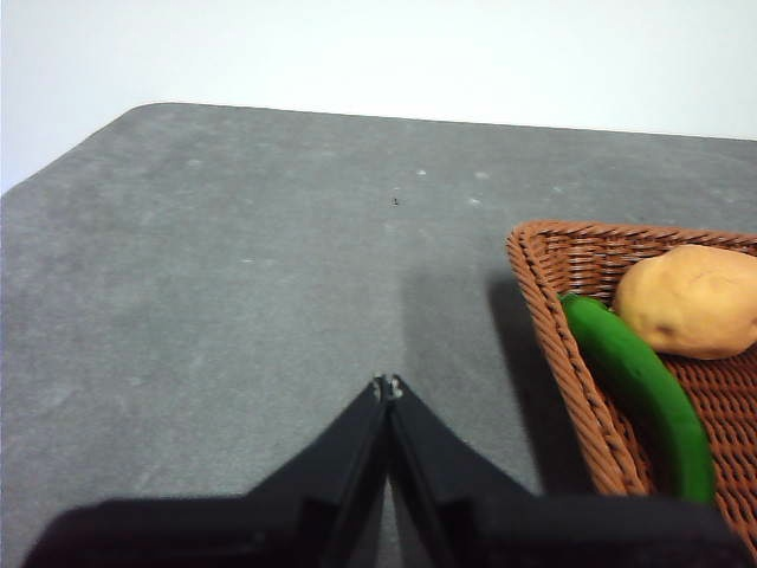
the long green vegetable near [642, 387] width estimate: 3.0 cm
